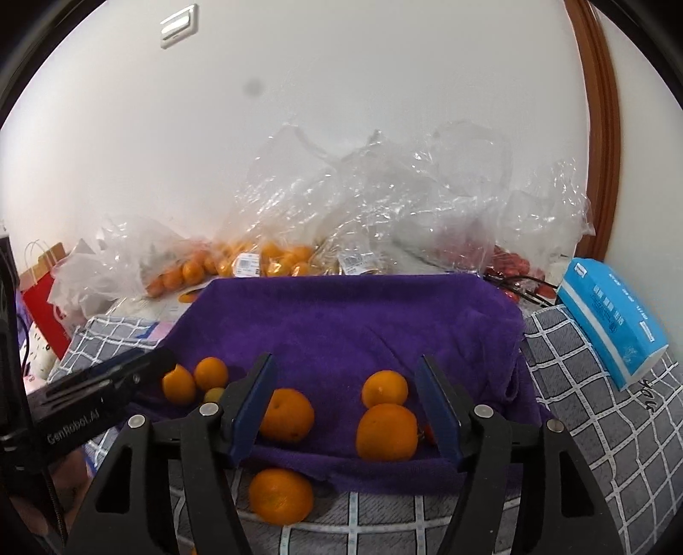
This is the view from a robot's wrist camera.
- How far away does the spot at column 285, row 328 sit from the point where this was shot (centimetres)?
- ~27.7 cm
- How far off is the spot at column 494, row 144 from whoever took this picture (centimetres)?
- ~18.3 cm
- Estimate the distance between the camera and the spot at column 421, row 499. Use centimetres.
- ~12.5 cm
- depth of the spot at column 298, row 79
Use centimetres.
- ~30.7 cm
